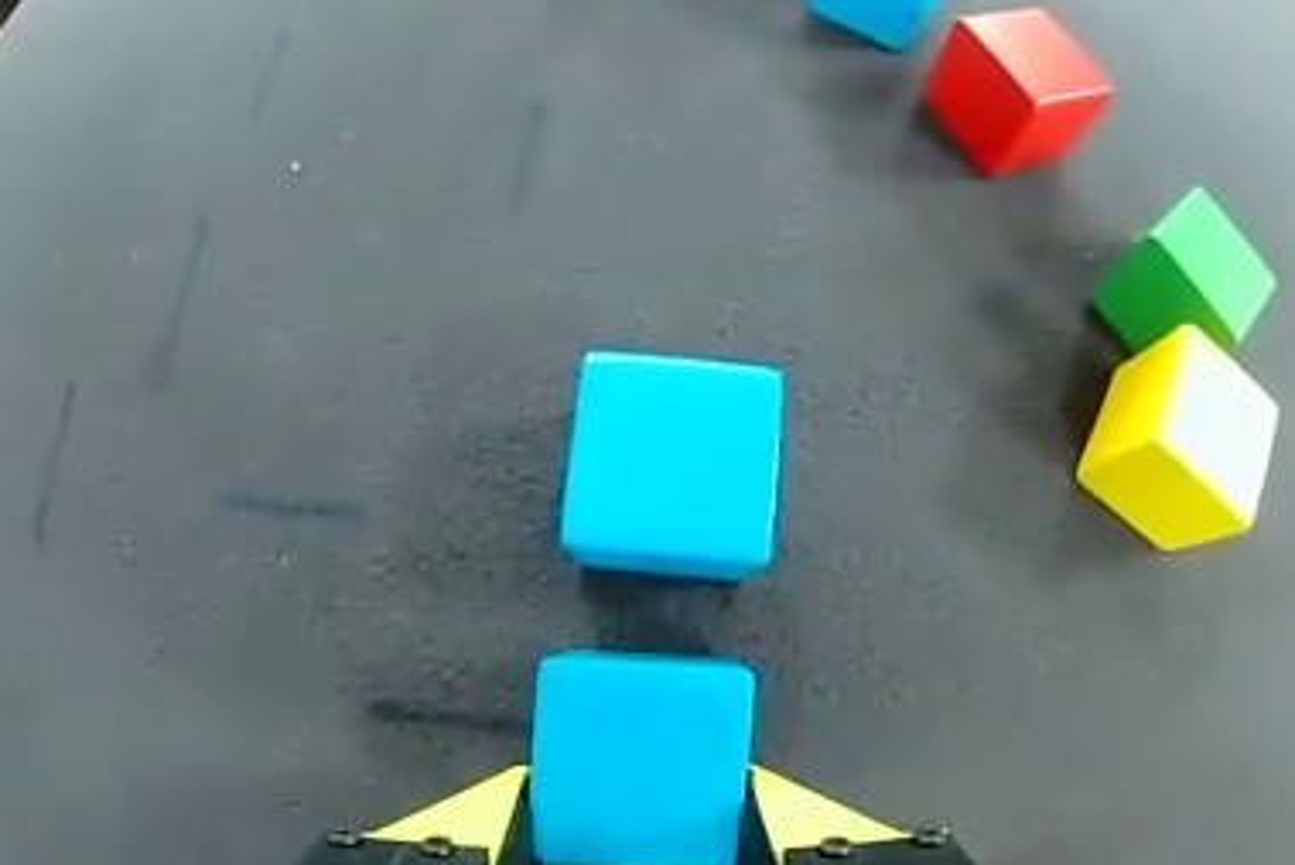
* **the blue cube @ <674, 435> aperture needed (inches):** 1.2
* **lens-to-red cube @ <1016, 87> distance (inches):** 4.8
